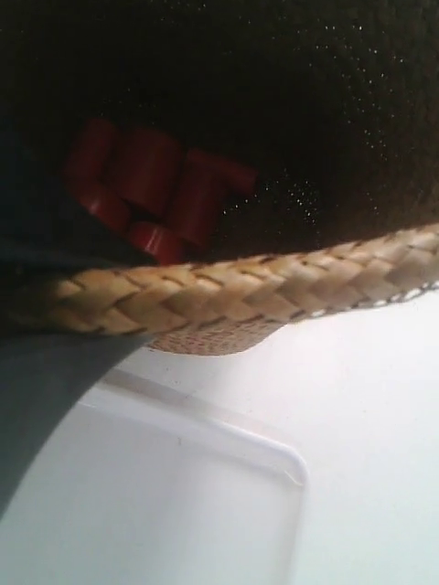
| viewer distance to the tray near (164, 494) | 30.9 centimetres |
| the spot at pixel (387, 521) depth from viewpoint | 38.8 centimetres |
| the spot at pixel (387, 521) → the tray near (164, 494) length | 20.3 centimetres |
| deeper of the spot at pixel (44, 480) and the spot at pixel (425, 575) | the spot at pixel (425, 575) |
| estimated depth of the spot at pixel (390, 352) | 43.8 centimetres |
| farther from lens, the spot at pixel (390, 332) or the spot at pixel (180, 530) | the spot at pixel (390, 332) |
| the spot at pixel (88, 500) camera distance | 28.6 centimetres |
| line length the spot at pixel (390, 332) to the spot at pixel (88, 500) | 30.3 centimetres |
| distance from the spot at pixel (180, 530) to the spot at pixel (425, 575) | 23.4 centimetres |
